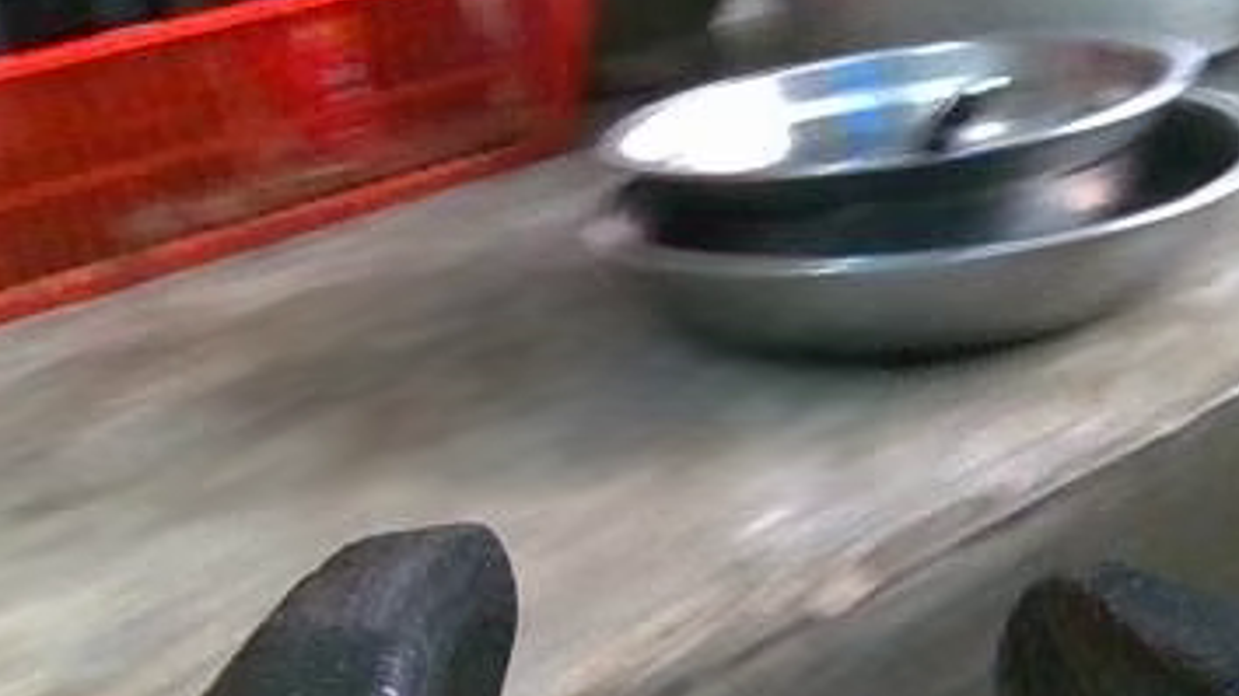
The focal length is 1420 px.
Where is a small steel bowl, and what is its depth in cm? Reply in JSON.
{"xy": [810, 138], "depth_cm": 39.7}
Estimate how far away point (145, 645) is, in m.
0.248
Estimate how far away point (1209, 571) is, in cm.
27.7
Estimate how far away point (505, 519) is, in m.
0.270
